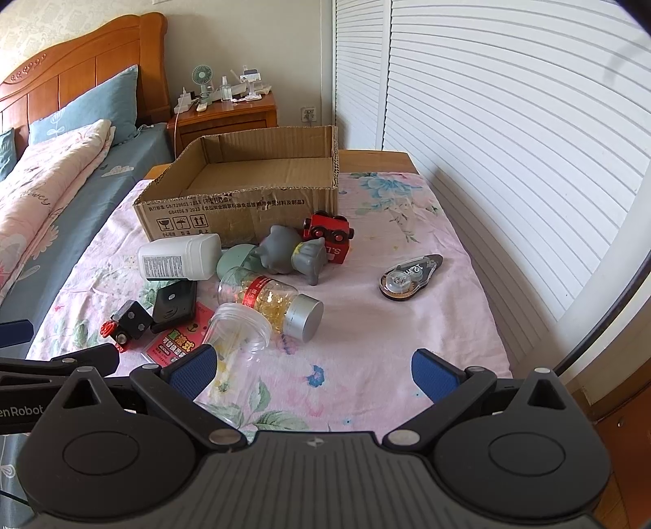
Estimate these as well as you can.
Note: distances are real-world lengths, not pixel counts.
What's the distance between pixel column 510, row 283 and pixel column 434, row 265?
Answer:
23.5 cm
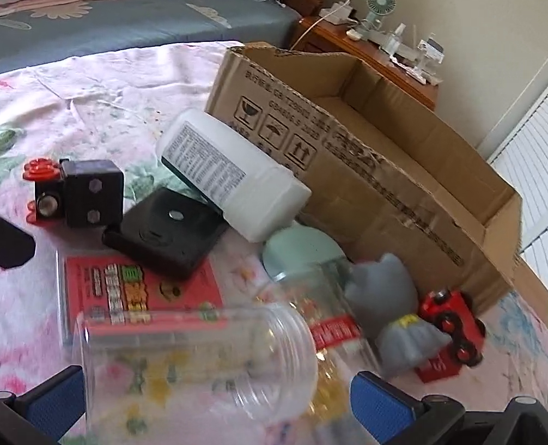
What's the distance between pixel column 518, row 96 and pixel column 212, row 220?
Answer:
154.9 cm
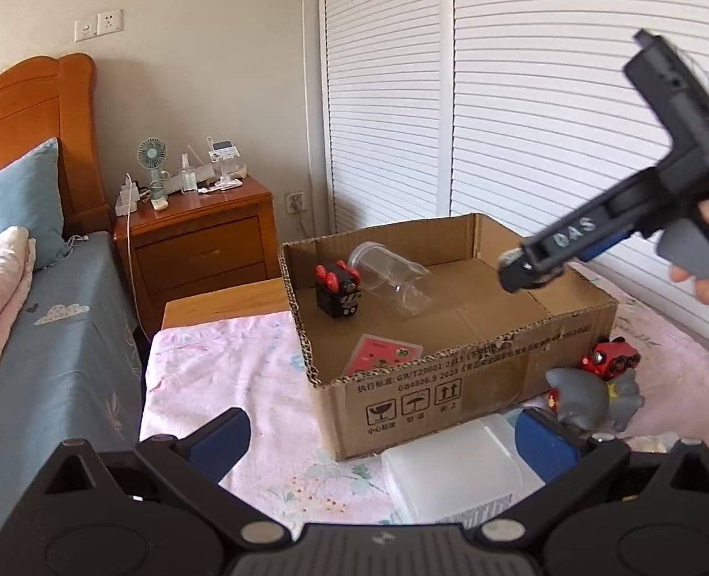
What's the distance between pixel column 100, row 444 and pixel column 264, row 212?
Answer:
82.7 cm
